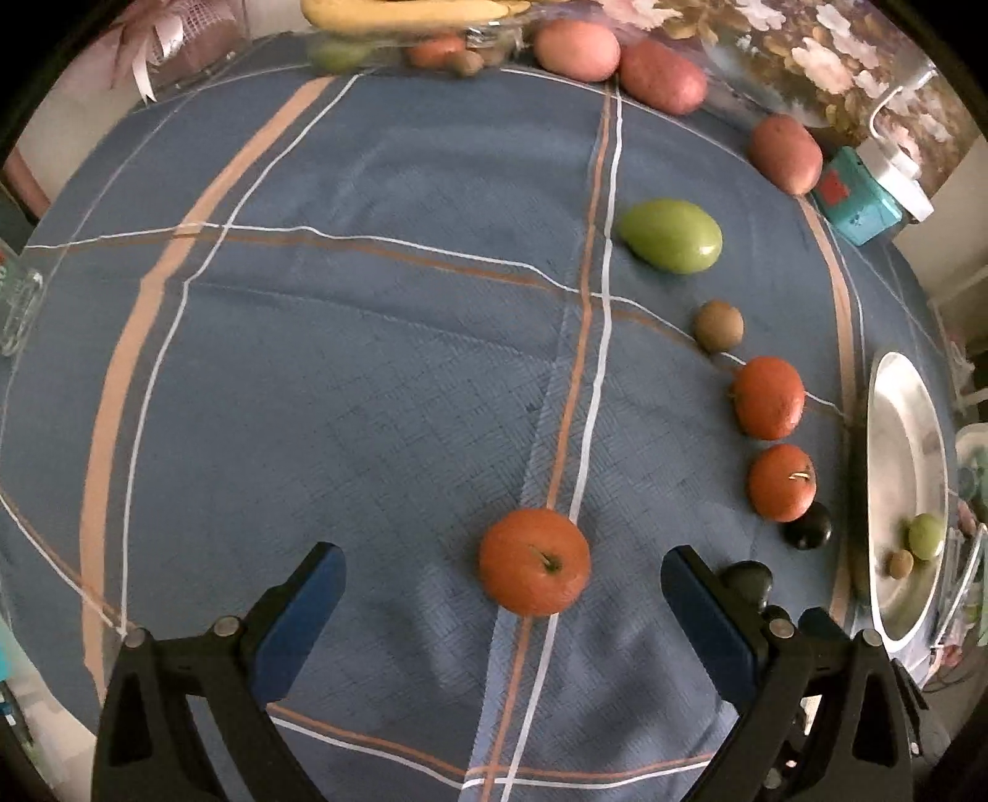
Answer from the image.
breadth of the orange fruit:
35 mm
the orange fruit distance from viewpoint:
106 mm
